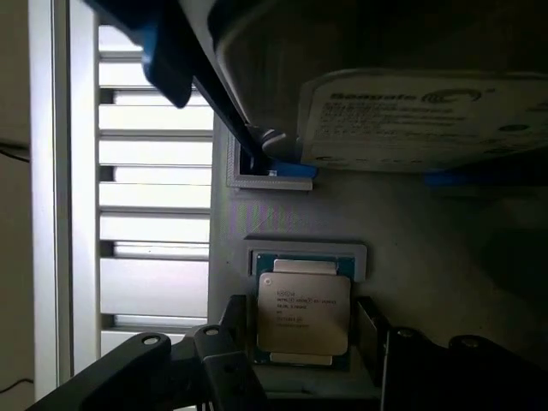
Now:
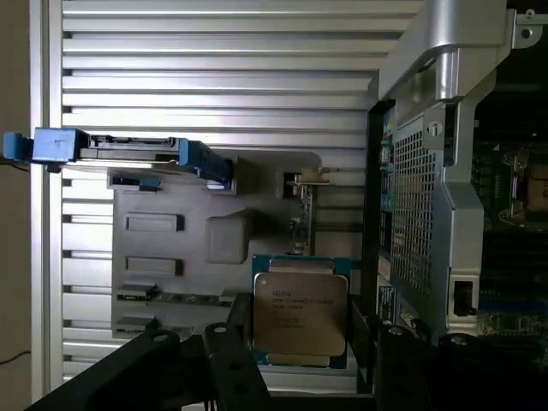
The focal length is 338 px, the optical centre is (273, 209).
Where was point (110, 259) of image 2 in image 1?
hidden
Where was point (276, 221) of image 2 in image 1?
out of view
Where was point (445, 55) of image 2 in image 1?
out of view
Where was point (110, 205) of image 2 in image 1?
[203, 222]
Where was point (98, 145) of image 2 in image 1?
out of view
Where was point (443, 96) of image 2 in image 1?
out of view
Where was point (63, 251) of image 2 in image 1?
[101, 315]
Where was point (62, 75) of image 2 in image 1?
out of view
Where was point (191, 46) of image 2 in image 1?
out of view
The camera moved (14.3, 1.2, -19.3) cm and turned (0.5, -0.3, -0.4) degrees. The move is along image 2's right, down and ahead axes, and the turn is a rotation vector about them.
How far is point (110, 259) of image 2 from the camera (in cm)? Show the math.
Match in image 1: hidden, so can't triangulate
Depth by eye ≈ 37.1 cm
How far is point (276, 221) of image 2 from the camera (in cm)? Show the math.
Match in image 1: out of view, so can't triangulate
Depth by eye ≈ 35.0 cm
